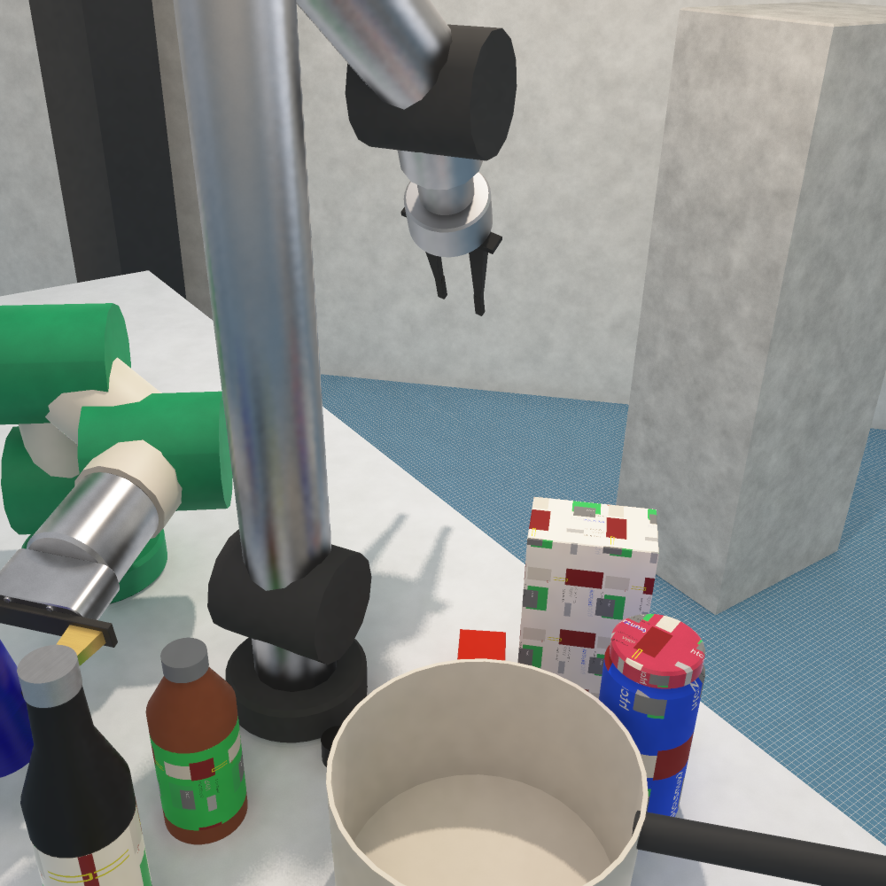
Question: How much larger is the depth of the box seen at (583, 583) than that of the jar seen at (656, 697)?
1: 5.6 centimeters
2: 10.9 centimeters
Answer: 2

Question: How much larger is the depth of the point at (147, 443) than that of the point at (221, 22)?
1: 38.8 centimeters
2: 57.4 centimeters
3: 26.2 centimeters
Answer: 3

Question: How much larger is the depth of the point at (11, 500) than that of the bottle seen at (76, 783)?
1: 15.6 centimeters
2: 153.4 centimeters
3: 71.6 centimeters
4: 33.4 centimeters
Answer: 4

